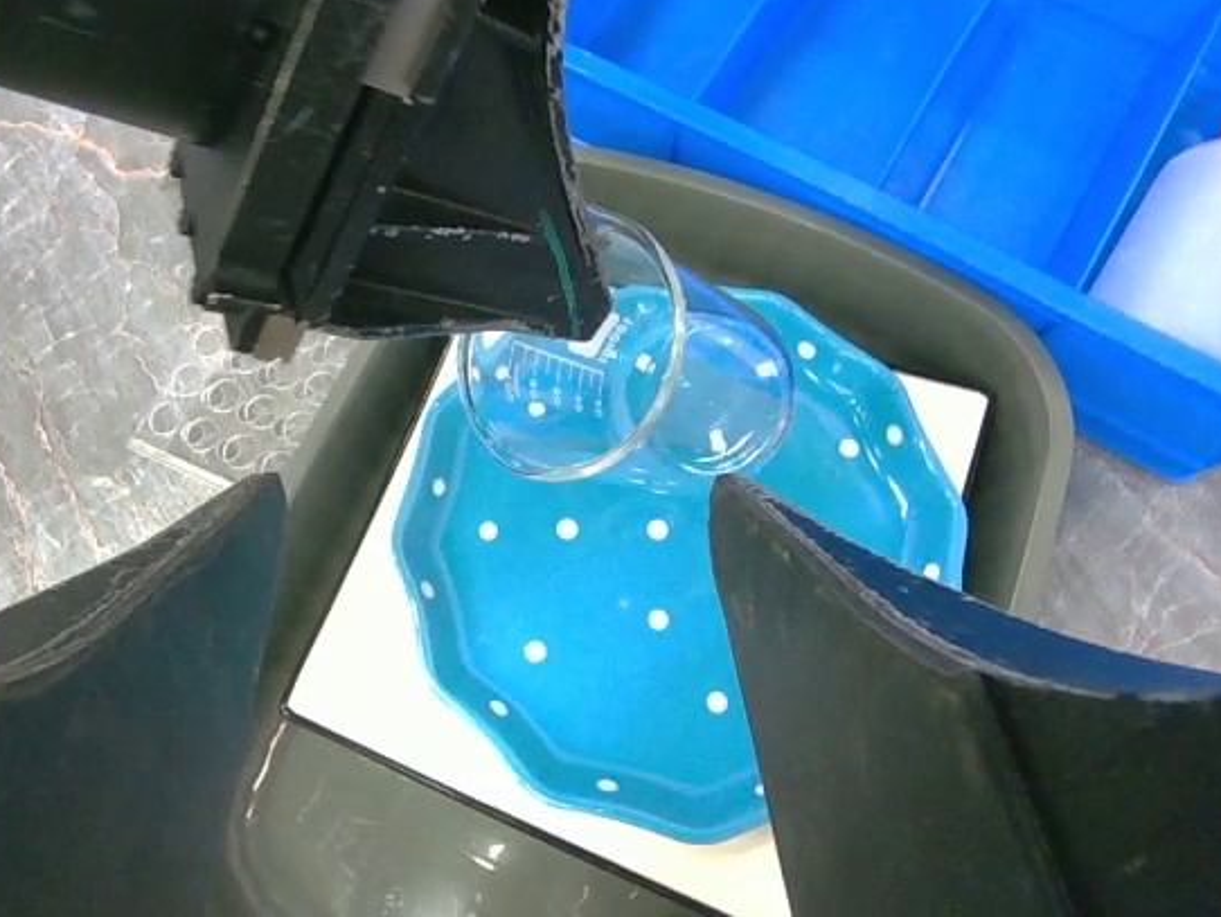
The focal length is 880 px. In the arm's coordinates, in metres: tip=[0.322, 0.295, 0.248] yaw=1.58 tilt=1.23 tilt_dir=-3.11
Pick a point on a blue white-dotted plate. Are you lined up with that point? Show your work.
Blue white-dotted plate: at (573, 634)
Where the gripper would land if lowered straight down: (535, 611)
Offset right in the picture ~ 0.013 m
Offset up in the picture ~ -0.008 m
Picture right, in the arm's axes = (cos(yaw), sin(yaw)) = (cos(1.58), sin(1.58)) = (-0.009, 1.000)
Picture up, in the arm's axes = (-sin(yaw), cos(yaw)) = (-1.000, -0.009)
Move = offset right * picture right + offset up * picture up = 0.013 * (-0.009, 1.000) + (-0.008) * (-1.000, -0.009) = (0.008, 0.013) m
New position = tip + move = (0.322, 0.295) + (0.008, 0.013) = (0.330, 0.308) m
Distance to move = sqrt(0.008**2 + 0.013**2) = 0.015 m
Lined up (within 0.02 m)? 0.015 < 0.02, so yes
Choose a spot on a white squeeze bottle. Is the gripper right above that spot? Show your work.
White squeeze bottle: at (1170, 269)
Where the gripper would land if lowered straight down: (535, 611)
Offset right in the picture ~ 0.245 m
Offset up in the picture ~ 0.122 m
Picture right, in the arm's axes = (cos(yaw), sin(yaw)) = (cos(1.58), sin(1.58)) = (-0.009, 1.000)
Picture up, in the arm's axes = (-sin(yaw), cos(yaw)) = (-1.000, -0.009)
Move = offset right * picture right + offset up * picture up = 0.245 * (-0.009, 1.000) + 0.122 * (-1.000, -0.009) = (-0.124, 0.244) m
New position = tip + move = (0.322, 0.295) + (-0.124, 0.244) = (0.198, 0.539) m
Distance to move = sqrt((-0.124)**2 + 0.244**2) = 0.274 m
Lined up (within 0.02 m)? 0.274 >= 0.02, so no
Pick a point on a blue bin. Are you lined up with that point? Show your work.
Blue bin: at (863, 25)
Where the gripper would land if lowered straight down: (535, 611)
Offset right in the picture ~ 0.168 m
Offset up in the picture ~ 0.284 m
Picture right, in the arm's axes = (cos(yaw), sin(yaw)) = (cos(1.58), sin(1.58)) = (-0.009, 1.000)
Picture up, in the arm's axes = (-sin(yaw), cos(yaw)) = (-1.000, -0.009)
Move = offset right * picture right + offset up * picture up = 0.168 * (-0.009, 1.000) + 0.284 * (-1.000, -0.009) = (-0.286, 0.165) m
New position = tip + move = (0.322, 0.295) + (-0.286, 0.165) = (0.036, 0.460) m
Distance to move = sqrt((-0.286)**2 + 0.165**2) = 0.330 m
Lined up (within 0.02 m)? 0.330 >= 0.02, so no
